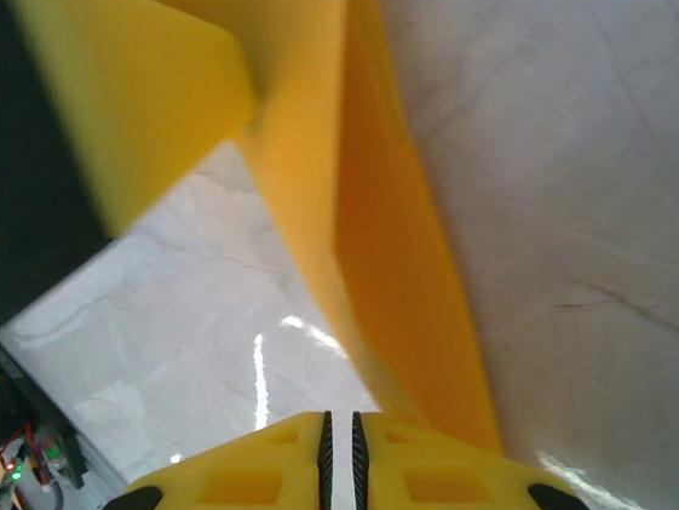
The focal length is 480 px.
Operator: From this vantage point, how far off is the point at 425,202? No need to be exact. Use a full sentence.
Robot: Relative to the camera, the point at 425,202 sits at a depth of 81 millimetres.
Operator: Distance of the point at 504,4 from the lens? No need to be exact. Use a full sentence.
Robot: From the lens, the point at 504,4 is about 63 millimetres away.
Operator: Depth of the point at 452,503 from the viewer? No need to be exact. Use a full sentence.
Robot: In this image, the depth of the point at 452,503 is roughly 64 millimetres.
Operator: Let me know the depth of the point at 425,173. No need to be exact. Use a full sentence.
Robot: The z-distance from the camera to the point at 425,173 is 80 millimetres.
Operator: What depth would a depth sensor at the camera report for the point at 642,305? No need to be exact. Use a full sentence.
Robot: Seen from the camera, the point at 642,305 lies at a depth of 66 millimetres.
